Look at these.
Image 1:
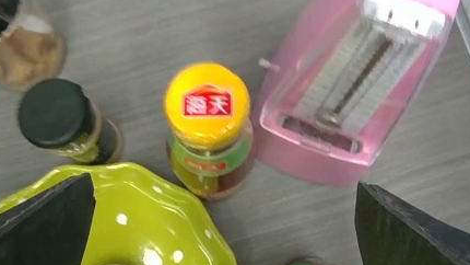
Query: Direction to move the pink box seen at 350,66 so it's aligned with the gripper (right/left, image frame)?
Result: left
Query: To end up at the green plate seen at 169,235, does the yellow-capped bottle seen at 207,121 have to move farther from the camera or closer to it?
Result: farther
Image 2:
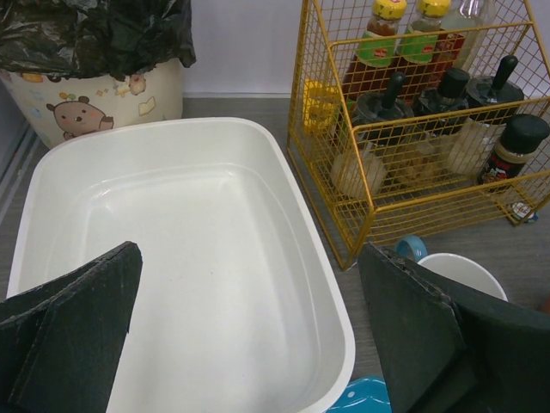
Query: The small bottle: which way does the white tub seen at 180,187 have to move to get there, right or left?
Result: right
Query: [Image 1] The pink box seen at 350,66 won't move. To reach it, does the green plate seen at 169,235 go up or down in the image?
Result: up
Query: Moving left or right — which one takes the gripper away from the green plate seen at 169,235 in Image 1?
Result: right
